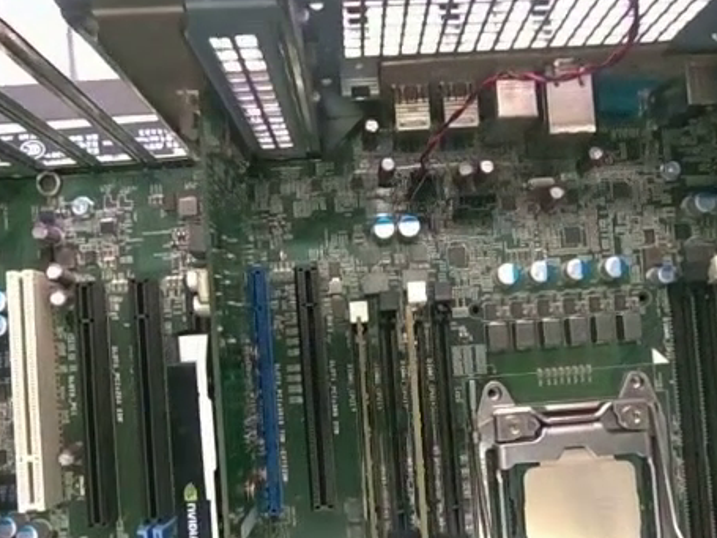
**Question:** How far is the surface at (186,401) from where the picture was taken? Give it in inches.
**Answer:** That's 6.6 inches.

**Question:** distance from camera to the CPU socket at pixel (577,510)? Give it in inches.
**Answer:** 8.7 inches or so.

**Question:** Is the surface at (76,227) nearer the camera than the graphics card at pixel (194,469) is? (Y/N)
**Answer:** N

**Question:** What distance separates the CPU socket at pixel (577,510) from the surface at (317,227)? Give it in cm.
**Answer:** About 14.4 centimeters.

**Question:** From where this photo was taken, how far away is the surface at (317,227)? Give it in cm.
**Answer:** 24.3 centimeters.

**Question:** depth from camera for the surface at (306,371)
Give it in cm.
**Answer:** Its depth is about 23.4 centimeters.

